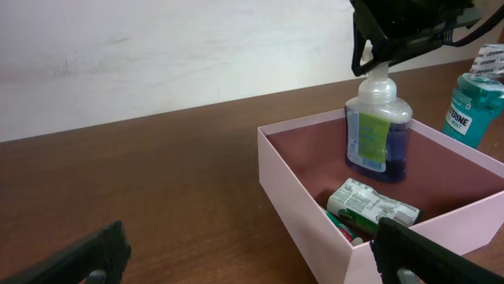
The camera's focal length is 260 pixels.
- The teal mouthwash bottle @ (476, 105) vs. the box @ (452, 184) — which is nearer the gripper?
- the box
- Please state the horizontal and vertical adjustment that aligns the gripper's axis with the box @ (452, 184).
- right: 227 mm, down: 97 mm
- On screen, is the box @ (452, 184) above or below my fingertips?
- above
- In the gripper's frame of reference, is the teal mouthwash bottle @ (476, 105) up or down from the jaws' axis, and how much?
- down: 27 mm
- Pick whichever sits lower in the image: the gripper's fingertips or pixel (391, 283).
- pixel (391, 283)
